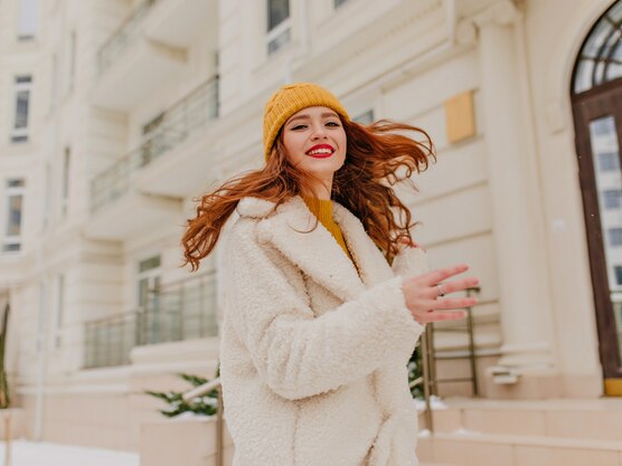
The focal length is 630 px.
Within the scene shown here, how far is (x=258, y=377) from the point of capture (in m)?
1.26

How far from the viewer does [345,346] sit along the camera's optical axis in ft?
3.56

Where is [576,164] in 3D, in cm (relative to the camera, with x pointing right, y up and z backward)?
(214, 55, -502)

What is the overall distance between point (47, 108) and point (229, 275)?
15.6 m

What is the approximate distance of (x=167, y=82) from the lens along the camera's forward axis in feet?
40.9

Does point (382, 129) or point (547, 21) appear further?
point (547, 21)

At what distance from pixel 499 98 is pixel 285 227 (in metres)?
4.55

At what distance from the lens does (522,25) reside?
5.46m

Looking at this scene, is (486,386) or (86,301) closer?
(486,386)

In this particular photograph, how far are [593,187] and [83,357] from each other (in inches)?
401

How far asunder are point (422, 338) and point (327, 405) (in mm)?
3427

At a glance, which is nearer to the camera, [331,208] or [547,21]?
[331,208]

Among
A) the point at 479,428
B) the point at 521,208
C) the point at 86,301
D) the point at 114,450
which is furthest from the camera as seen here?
the point at 86,301

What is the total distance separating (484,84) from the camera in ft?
17.9

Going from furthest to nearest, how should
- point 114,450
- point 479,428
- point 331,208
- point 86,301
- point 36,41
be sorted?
point 36,41 > point 86,301 > point 114,450 > point 479,428 > point 331,208

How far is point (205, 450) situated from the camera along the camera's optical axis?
442 centimetres

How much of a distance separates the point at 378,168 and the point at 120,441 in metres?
9.33

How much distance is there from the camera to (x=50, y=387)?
1264 cm

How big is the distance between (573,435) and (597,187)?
2135mm

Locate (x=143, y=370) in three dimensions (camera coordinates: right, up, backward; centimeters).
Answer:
(-235, -194, -888)

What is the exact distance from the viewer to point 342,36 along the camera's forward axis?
703cm

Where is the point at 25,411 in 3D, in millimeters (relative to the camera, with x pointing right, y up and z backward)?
(-5857, -3669, -12974)

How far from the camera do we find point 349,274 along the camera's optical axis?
1258 mm
